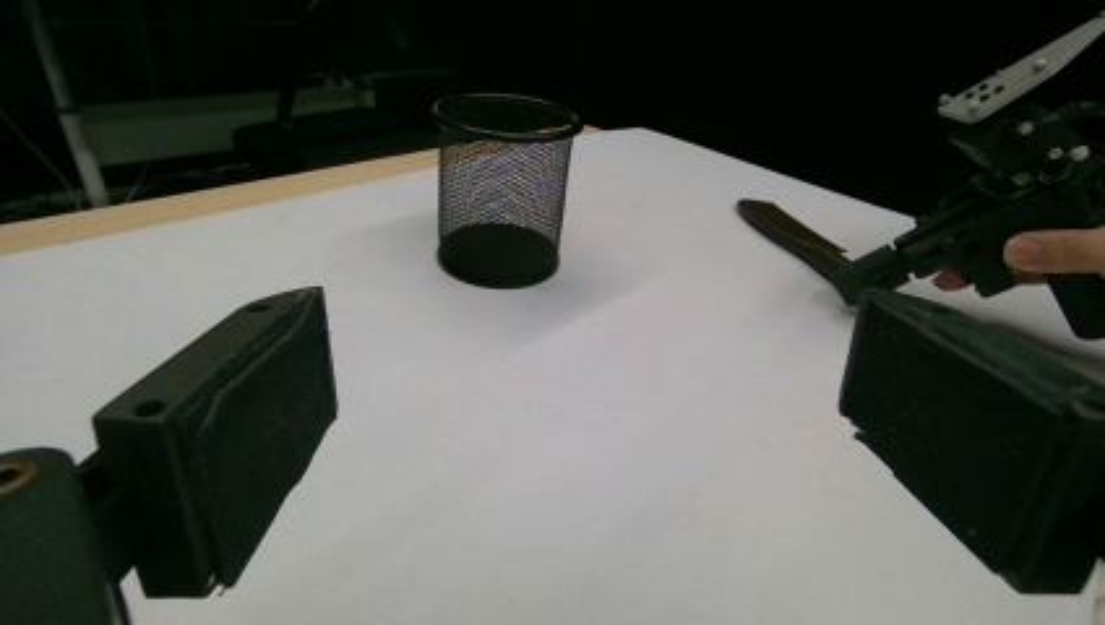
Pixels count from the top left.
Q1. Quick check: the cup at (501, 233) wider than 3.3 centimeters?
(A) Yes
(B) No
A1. A

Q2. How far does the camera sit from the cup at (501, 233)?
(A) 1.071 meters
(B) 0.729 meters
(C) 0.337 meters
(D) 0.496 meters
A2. C

